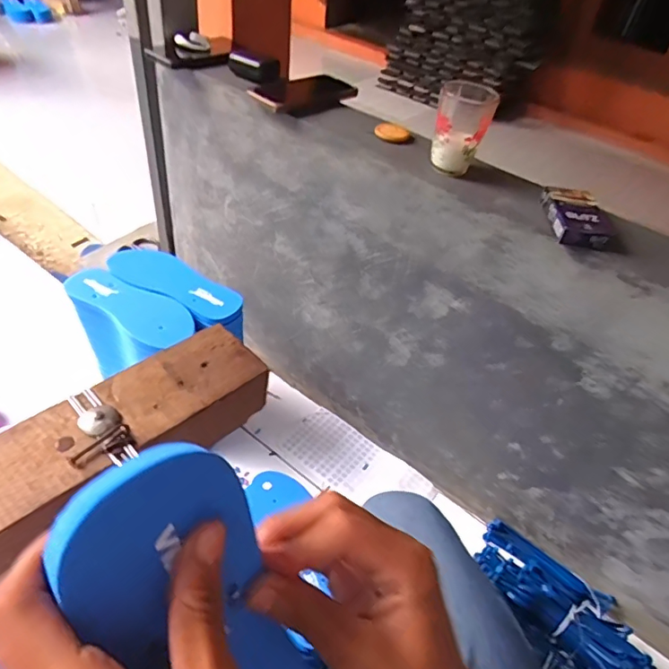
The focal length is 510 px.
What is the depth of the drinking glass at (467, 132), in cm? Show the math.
Endpoints: (475, 82), (440, 170)
Physical span ≈ 11.7 cm
Span in the image = √((475 - 440)² + (170 - 82)²) = 95 px
Distance from the camera = focal length × physical span / span in the image = 510 × 11.7 / 95 = 62.8 cm
